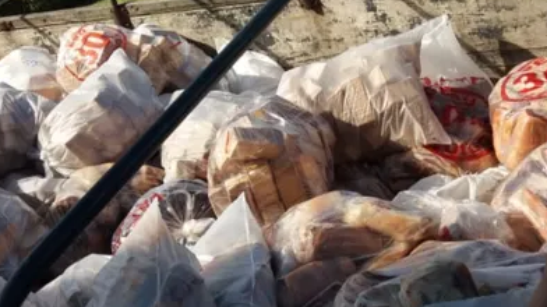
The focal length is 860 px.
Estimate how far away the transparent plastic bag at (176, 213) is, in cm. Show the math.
Opposite edges: (117, 227), (214, 216)
Actual span: about 37.0 cm
Span in the image = sqrt((214 - 117)^2 + (227 - 216)^2) = 98 px
Depth = focal length * actual span / span in the image = 860 * 37.0 / 98 = 324.7 cm
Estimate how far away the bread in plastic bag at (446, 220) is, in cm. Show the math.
Opposite edges: (392, 203), (508, 224)
Actual span: about 35.8 cm
Span in the image = sqrt((508 - 392)^2 + (224 - 203)^2) = 118 px
Depth = focal length * actual span / span in the image = 860 * 35.8 / 118 = 260.9 cm
